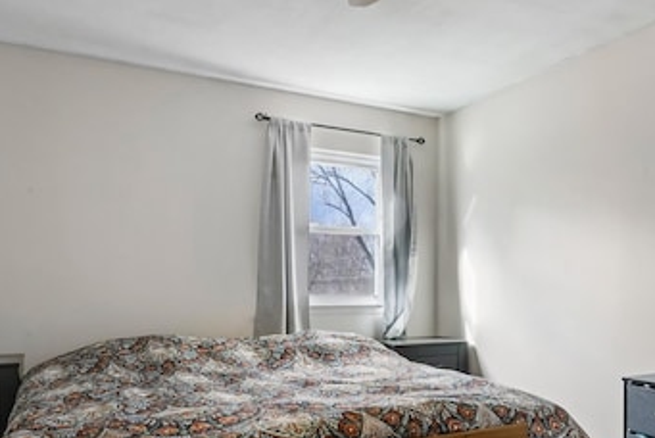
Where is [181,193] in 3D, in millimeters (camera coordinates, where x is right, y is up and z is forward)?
(-859, 142, 4037)

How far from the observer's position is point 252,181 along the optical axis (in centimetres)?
422

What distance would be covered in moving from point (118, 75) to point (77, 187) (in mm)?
694

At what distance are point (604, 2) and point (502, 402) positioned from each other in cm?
189

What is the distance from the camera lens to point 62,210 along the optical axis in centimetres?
378

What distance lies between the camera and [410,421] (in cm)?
208

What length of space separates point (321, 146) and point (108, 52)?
1390 mm

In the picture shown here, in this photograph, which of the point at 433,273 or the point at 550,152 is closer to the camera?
the point at 550,152

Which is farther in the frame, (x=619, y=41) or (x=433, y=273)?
(x=433, y=273)

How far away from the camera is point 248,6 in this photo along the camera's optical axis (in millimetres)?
3156

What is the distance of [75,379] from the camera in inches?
118

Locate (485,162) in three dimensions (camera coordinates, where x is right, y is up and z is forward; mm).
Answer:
(1104, 394, 4304)

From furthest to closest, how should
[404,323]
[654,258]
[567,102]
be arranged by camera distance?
[404,323]
[567,102]
[654,258]

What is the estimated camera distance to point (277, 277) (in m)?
4.11

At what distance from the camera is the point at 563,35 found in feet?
10.6

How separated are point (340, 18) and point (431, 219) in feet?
6.46

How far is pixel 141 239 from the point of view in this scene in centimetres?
392

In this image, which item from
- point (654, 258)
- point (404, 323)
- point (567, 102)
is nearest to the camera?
point (654, 258)

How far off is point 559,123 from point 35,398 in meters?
2.98

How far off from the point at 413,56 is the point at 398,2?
2.19 feet

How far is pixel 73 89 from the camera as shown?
153 inches

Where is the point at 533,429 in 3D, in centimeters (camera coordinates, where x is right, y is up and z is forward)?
(78, -79, 222)

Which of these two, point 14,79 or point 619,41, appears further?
point 14,79
